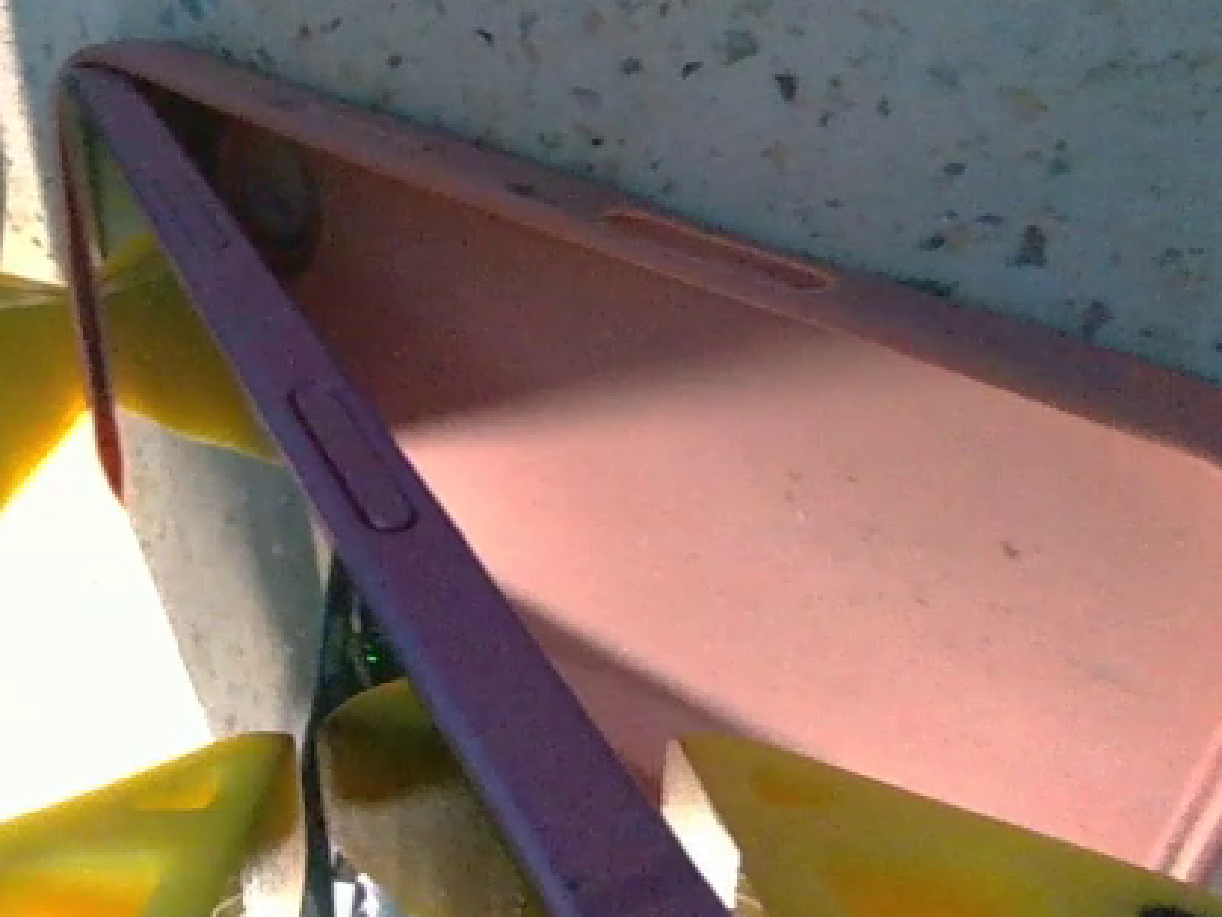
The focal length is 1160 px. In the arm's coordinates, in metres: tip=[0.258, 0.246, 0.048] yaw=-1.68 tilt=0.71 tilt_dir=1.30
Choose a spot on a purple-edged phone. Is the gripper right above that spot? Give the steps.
Purple-edged phone: pixel (403, 560)
Where the gripper would land: (483, 794)
Error right in the picture ≈ -0.004 m
Error up in the picture ≈ 0.023 m
Picture right, in the arm's axes = (cos(yaw), sin(yaw)) = (cos(-1.68), sin(-1.68)) = (-0.109, -0.994)
Picture up, in the arm's axes = (-sin(yaw), cos(yaw)) = (0.994, -0.109)
Move = error right × picture right + error up × picture up = -0.004 × (-0.109, -0.994) + 0.023 × (0.994, -0.109) = (0.023, 0.001) m
Target = tip + move = (0.258, 0.246) + (0.023, 0.001) = (0.281, 0.247) m
Distance to move = √(0.023² + 0.001²) = 0.023 m
Lined up (within 0.02 m)? 0.023 ≥ 0.02, so no
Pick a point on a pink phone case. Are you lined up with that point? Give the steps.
Pink phone case: pixel (906, 530)
Where the gripper would land: (483, 794)
Error right in the picture ≈ 0.018 m
Error up in the picture ≈ 0.014 m
Picture right, in the arm's axes = (cos(yaw), sin(yaw)) = (cos(-1.68), sin(-1.68)) = (-0.109, -0.994)
Picture up, in the arm's axes = (-sin(yaw), cos(yaw)) = (0.994, -0.109)
Move = error right × picture right + error up × picture up = 0.018 × (-0.109, -0.994) + 0.014 × (0.994, -0.109) = (0.012, -0.019) m
Target = tip + move = (0.258, 0.246) + (0.012, -0.019) = (0.270, 0.227) m
Distance to move = √(0.012² + (-0.019)²) = 0.022 m
Lined up (within 0.02 m)? 0.022 ≥ 0.02, so no
